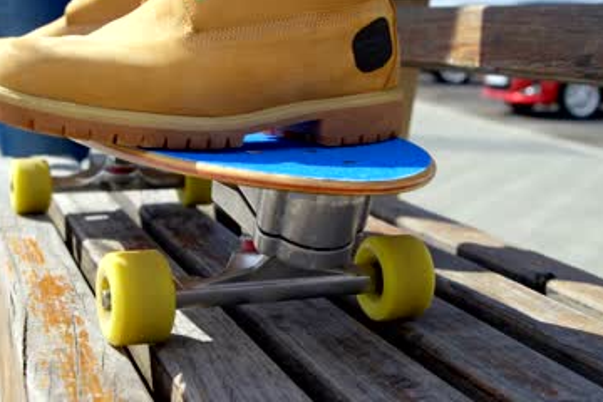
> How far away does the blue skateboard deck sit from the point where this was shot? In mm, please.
895
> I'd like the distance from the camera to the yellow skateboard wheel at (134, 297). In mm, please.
921
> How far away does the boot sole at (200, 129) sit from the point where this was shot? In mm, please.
928
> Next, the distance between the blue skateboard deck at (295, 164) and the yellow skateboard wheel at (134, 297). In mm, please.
140
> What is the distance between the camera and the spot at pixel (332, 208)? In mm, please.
955
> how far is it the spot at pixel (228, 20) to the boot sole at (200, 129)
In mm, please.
79
